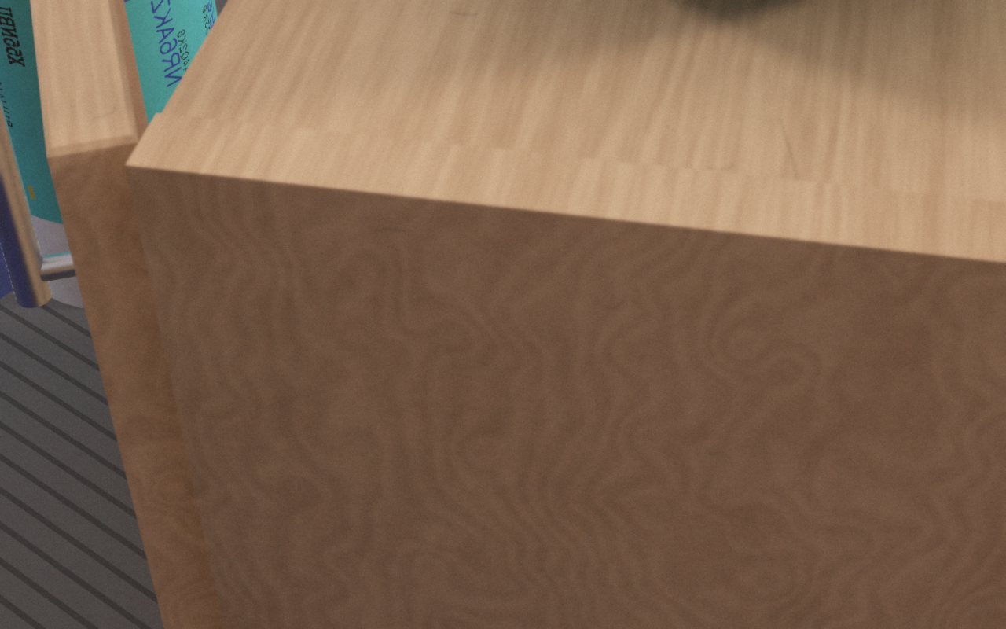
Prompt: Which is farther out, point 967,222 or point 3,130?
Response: Point 3,130

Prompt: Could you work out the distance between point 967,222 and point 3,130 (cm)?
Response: Around 32.5 cm

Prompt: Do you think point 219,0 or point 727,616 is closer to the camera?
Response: Point 727,616

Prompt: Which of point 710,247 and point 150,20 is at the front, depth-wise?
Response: Point 710,247

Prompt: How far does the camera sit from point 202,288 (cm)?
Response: Around 27.8 cm

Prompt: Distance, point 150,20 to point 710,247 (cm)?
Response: Around 36.1 cm

